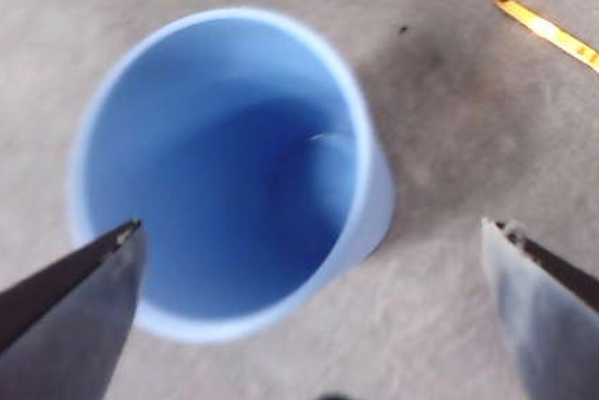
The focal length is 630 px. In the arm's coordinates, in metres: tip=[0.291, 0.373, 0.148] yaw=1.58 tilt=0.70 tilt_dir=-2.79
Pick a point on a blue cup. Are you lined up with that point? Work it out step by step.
Blue cup: pixel (226, 134)
Going straight down, the gripper lands at: (415, 284)
Error right in the picture ≈ -0.062 m
Error up in the picture ≈ 0.050 m
Picture right, in the arm's axes = (cos(yaw), sin(yaw)) = (cos(1.58), sin(1.58)) = (-0.009, 1.000)
Picture up, in the arm's axes = (-sin(yaw), cos(yaw)) = (-1.000, -0.009)
Move = error right × picture right + error up × picture up = -0.062 × (-0.009, 1.000) + 0.050 × (-1.000, -0.009) = (-0.049, -0.062) m
Target = tip + move = (0.291, 0.373) + (-0.049, -0.062) = (0.242, 0.311) m
Distance to move = √((-0.049)² + (-0.062)²) = 0.079 m
Lined up (within 0.02 m)? 0.079 ≥ 0.02, so no
